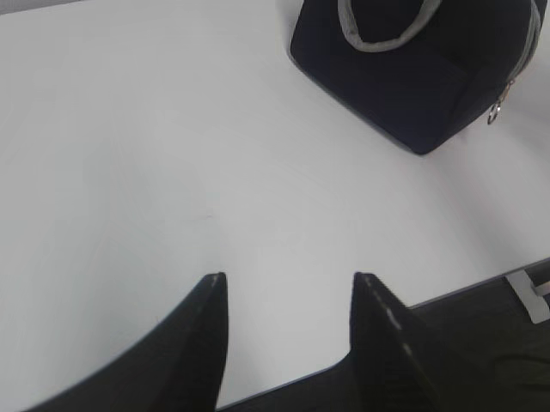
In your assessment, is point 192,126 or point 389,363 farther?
point 192,126

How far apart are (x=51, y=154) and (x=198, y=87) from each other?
0.20 meters

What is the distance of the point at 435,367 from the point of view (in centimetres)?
7.3

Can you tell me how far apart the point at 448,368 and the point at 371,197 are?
420 mm

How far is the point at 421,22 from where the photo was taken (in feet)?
1.39

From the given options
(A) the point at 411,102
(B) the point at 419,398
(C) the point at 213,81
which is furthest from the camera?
(C) the point at 213,81

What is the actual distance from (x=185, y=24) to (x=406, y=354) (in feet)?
2.16

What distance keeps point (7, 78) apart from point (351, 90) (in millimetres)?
465

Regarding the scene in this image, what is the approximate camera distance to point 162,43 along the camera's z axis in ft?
2.05

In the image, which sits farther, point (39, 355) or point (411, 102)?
point (411, 102)

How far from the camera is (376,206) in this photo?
1.571 feet

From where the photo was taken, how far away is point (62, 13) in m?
0.66

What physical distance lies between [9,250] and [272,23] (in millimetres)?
469

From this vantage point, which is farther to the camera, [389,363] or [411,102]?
[411,102]

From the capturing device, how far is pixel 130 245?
45.0 centimetres

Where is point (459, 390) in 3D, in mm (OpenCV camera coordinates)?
(28, 30, 65)

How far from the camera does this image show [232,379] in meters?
0.38

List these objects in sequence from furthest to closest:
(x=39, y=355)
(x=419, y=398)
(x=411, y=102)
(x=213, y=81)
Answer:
(x=213, y=81) → (x=411, y=102) → (x=39, y=355) → (x=419, y=398)

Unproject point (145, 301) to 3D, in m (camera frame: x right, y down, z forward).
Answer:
(-0.127, 0.108, 0.417)

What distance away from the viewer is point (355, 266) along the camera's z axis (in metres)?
0.44

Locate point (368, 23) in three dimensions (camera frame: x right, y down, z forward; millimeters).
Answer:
(102, -185, 467)

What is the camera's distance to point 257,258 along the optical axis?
1.451 ft
